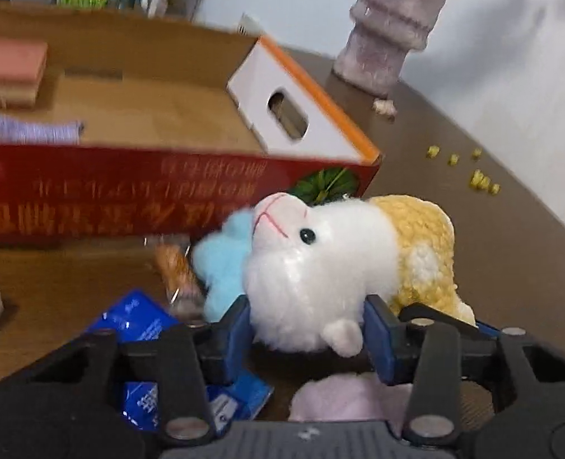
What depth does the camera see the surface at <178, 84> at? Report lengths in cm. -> 39.3
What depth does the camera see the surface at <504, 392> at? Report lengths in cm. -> 7.5
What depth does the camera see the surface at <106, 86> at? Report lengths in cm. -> 34.5
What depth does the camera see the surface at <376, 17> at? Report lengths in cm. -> 55.9
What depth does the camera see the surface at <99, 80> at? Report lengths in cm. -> 34.7
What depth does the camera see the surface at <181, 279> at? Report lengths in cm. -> 20.9
